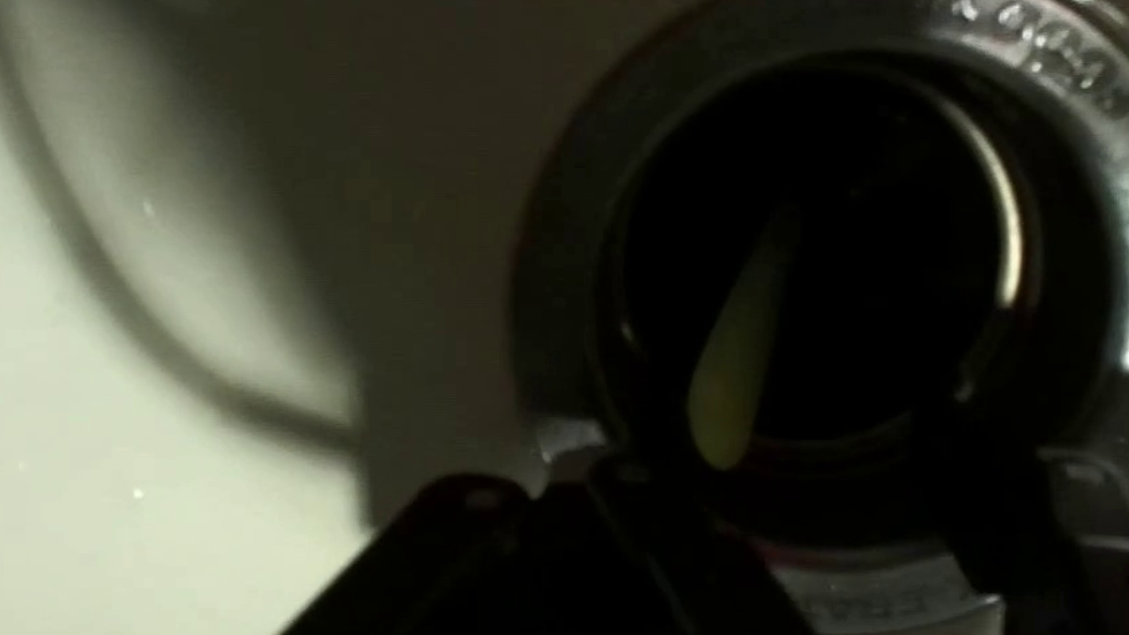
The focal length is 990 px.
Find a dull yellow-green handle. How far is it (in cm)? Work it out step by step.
Position in the image: (736, 380)
Opposite edges: (707, 463), (765, 227)
Span in pixels = √((765 - 707)² + (463 - 227)²) = 243 px
Physical span ≈ 4.2 cm
Distance = focal length × physical span / span in pixels = 990 × 4.2 / 243 = 17.1 cm
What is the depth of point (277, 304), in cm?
15.6
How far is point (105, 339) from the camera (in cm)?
15.6
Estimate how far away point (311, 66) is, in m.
0.146
